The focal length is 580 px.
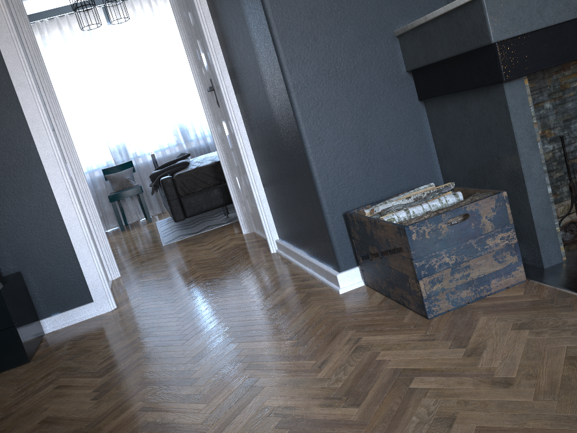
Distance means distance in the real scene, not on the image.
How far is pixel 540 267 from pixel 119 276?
306 cm

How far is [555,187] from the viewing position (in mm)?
2617

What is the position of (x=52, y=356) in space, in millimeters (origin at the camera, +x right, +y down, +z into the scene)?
(-1137, 673, 2743)

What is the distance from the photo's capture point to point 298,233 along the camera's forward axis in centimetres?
296

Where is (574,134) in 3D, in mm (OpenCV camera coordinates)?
(1283, -366, 2615)

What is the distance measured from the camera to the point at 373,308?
2.15 meters

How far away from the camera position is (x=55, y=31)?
727 cm

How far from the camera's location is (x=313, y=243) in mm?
2727

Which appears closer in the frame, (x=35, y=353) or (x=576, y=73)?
(x=576, y=73)

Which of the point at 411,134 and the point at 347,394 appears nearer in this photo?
the point at 347,394

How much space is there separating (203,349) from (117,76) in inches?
237

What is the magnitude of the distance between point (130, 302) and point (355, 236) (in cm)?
163

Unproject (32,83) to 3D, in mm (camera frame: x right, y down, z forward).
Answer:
(-1384, -718, 3085)

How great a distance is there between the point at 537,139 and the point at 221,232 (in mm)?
3179

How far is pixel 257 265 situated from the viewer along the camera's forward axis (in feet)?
10.9

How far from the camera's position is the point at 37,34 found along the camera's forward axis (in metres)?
7.21

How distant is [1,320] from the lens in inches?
105

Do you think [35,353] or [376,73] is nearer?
[376,73]

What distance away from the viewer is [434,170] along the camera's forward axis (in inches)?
98.6

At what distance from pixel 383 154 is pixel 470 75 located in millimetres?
511

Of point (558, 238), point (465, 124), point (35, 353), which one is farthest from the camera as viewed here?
point (35, 353)

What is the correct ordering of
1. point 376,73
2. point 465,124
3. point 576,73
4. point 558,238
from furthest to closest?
1. point 576,73
2. point 376,73
3. point 465,124
4. point 558,238

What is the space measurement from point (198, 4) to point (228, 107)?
1.94 feet
